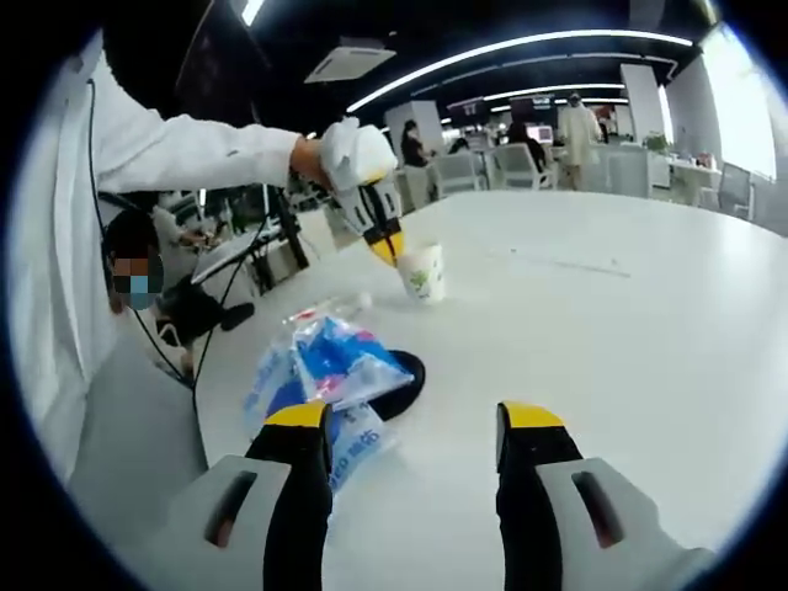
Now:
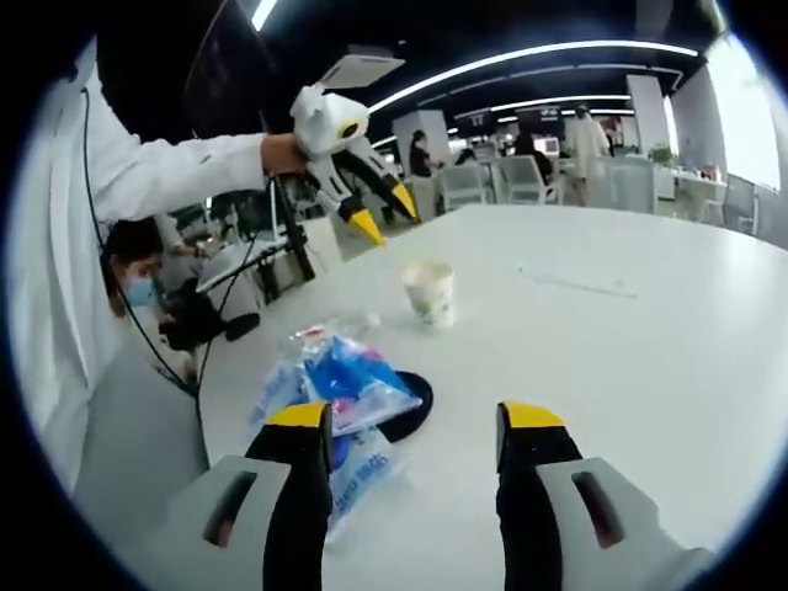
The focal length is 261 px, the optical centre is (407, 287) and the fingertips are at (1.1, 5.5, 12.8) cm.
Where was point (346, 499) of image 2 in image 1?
[337, 478]
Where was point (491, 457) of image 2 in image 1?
[490, 451]
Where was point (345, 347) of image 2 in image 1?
[337, 328]
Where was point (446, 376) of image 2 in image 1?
[439, 355]
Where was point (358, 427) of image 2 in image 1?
[349, 404]
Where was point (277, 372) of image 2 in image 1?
[270, 356]
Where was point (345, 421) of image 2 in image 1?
[336, 397]
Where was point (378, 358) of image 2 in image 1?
[370, 338]
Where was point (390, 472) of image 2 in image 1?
[382, 448]
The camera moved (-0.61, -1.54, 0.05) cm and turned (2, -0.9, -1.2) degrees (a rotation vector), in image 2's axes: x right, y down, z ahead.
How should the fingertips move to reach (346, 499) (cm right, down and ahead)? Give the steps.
Match in image 1: (337, 478)
Lens distortion: significant, but it mostly cancels in the depth
Corrected for the turn = (337, 478) rotated by (-2, 0.9, 1.2) degrees = (335, 490)
Disparity in x = 335 − 346 = -11 px
Pixels from centre = 335 − 407 = -72 px
Depth = (focal length × move right − pixels from centre × move ahead) ÷ disparity = (261 × (-0.61) − (-72) × 0.05) ÷ (-11) = (-159.21 − (-3.6)) ÷ (-11) = -155.61 ÷ (-11) = 14.1 cm
Right of the camera ≈ -4.5 cm
Down from the camera ≈ 15.6 cm
Offset = (right, down, depth) − fingertips = (-4.5, 15.6, 14.1) − (1.1, 5.5, 12.8) = (-5.6, 10.1, 1.3) cm
Between the fingers? no
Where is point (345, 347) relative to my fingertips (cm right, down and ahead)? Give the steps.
Match in image 1: (337, 328)
Lens distortion: too large to triangulate
Depth by eye ≈ 31.0 cm
Right of the camera ≈ -7.6 cm
Down from the camera ≈ 7.4 cm
Offset = (right, down, depth) − fingertips = (-7.6, 7.4, 31.0) − (1.1, 5.5, 12.8) = (-8.7, 1.9, 18.2) cm
Between the fingers? no
